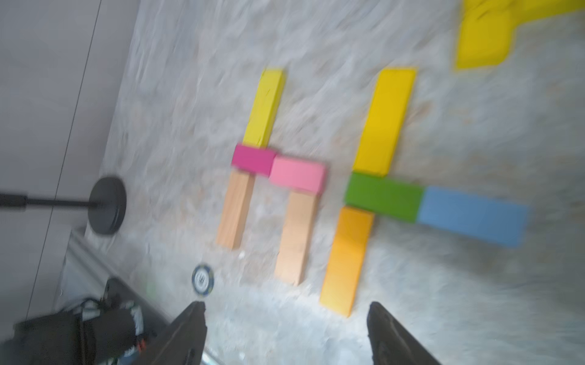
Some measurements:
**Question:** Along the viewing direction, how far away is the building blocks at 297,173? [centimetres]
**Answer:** About 22.4 cm.

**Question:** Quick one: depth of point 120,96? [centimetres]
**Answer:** Point 120,96 sits about 44.7 cm away.

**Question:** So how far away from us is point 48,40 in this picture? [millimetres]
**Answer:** That's 399 mm.

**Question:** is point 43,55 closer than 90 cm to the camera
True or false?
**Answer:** true

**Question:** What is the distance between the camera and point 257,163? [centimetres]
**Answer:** Estimated at 25.0 cm.

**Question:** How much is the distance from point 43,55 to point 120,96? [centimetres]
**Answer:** roughly 13.1 cm

